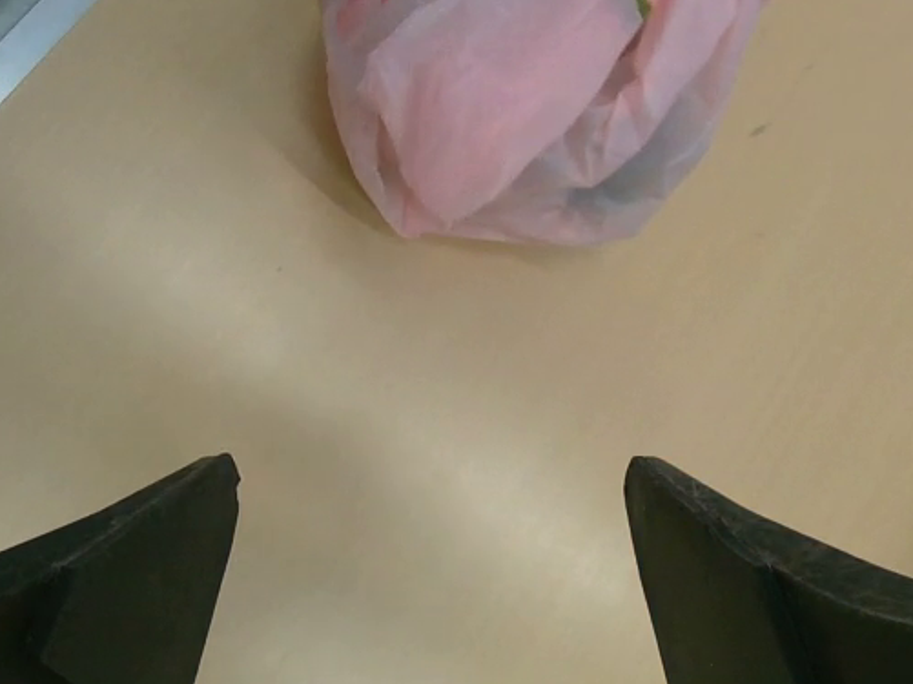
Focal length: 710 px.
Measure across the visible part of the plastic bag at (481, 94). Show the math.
True span ≈ 14.2 cm
Endpoints: (330, 94), (728, 94)
Span in pixels = 728 - 330 = 398 px
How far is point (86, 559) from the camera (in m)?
0.09
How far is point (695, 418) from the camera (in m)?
0.36
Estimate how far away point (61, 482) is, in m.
0.26
